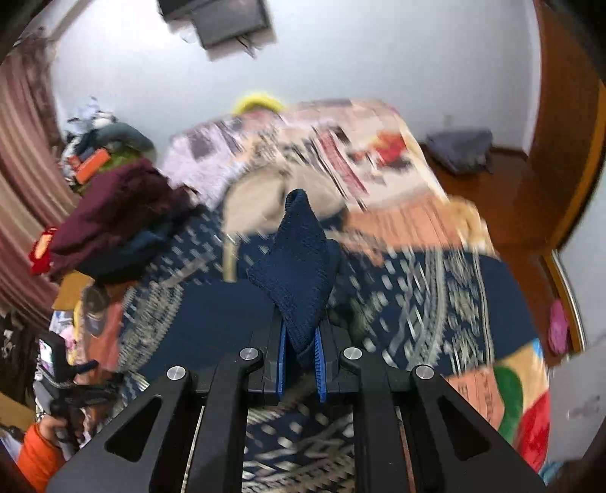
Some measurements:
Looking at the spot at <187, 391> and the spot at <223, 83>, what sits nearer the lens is the spot at <187, 391>.
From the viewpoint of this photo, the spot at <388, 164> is 0.480 m away.
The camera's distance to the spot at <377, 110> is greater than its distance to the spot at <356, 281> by 0.341 m.
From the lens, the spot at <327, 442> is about 0.132 m away.
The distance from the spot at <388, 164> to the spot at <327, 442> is 0.523 m.
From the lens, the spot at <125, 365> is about 0.261 m away.
